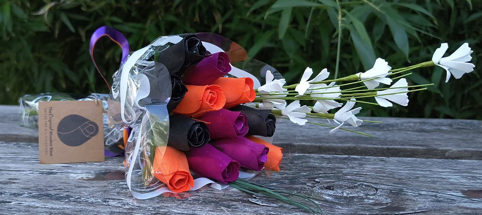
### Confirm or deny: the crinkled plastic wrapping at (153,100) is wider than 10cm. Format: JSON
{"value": true}

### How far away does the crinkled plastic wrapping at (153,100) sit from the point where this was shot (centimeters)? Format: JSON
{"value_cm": 44.2}

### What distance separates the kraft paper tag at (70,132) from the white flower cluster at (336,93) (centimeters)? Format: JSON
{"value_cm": 31.0}

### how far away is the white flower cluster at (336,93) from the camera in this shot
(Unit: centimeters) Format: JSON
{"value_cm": 49.3}

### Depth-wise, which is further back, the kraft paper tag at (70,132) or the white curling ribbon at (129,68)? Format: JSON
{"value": "kraft paper tag"}

